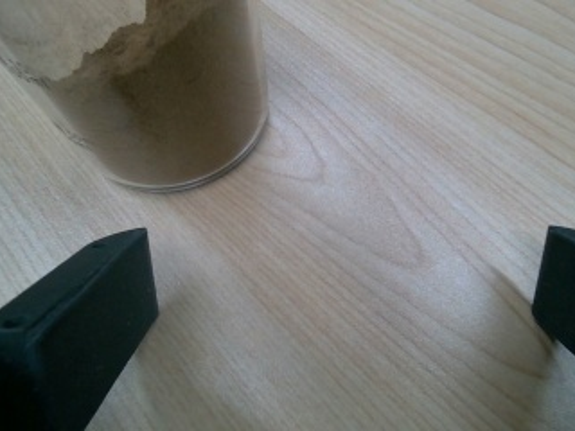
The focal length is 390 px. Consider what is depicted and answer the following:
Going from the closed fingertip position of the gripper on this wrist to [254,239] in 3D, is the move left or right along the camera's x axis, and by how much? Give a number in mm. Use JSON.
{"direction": "left", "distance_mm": 24}

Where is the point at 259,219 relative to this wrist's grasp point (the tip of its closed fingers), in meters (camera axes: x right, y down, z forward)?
(-0.023, -0.005, 0.012)

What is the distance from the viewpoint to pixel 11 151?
13.7 centimetres

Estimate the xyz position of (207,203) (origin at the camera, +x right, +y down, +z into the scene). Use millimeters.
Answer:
(-25, -4, 127)

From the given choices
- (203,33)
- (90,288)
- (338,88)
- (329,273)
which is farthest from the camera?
(338,88)

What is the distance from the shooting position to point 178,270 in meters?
0.12

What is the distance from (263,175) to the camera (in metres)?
0.13

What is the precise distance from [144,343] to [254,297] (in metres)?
0.03

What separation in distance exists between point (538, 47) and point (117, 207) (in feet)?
0.58

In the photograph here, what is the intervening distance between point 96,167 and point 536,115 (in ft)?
0.52

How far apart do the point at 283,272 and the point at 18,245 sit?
3.17 inches

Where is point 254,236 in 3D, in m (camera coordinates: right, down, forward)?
(-0.010, 0.006, 0.122)

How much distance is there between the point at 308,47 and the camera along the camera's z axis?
159mm

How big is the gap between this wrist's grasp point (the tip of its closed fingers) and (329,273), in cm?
1.2

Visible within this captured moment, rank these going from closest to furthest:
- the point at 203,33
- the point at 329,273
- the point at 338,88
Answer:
the point at 203,33 → the point at 329,273 → the point at 338,88

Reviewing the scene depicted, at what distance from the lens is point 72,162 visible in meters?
0.14

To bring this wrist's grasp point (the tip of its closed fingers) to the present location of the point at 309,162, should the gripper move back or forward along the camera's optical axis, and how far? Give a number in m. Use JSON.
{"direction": "forward", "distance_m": 0.022}

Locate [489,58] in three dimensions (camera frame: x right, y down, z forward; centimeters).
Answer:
(8.3, -6.5, 15.6)

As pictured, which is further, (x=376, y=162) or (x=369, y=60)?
(x=369, y=60)

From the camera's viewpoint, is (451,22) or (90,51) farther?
(451,22)

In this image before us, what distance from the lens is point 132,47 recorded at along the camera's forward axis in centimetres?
8.1

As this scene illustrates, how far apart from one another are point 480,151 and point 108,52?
11.8cm

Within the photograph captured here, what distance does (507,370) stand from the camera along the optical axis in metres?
0.10

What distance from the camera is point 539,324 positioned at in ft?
0.34

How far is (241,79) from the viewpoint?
0.361ft

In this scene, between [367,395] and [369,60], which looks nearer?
[367,395]

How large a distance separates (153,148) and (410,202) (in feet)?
0.26
